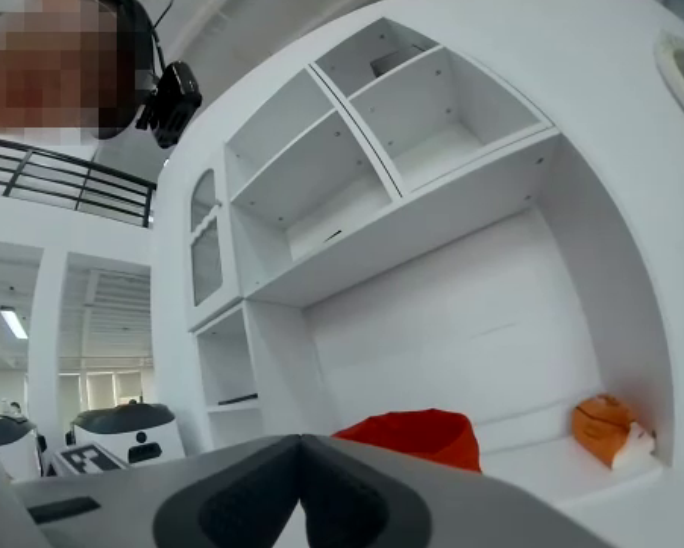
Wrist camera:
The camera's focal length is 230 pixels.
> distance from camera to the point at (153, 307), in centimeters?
145.1
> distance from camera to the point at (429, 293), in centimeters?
51.2
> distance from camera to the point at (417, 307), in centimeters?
51.7
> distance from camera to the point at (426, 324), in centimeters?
49.9
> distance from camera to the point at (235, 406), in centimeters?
45.4
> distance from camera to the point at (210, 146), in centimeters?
138.3
